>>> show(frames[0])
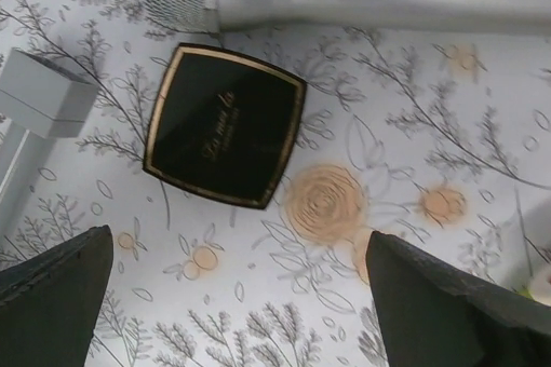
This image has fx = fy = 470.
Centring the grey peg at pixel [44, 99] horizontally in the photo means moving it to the right.
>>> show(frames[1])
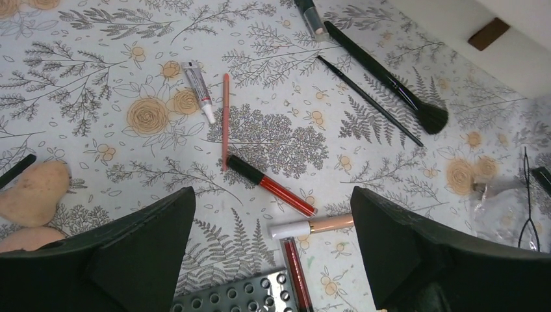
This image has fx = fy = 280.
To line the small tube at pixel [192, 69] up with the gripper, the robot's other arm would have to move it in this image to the right.
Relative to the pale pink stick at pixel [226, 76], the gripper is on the right.
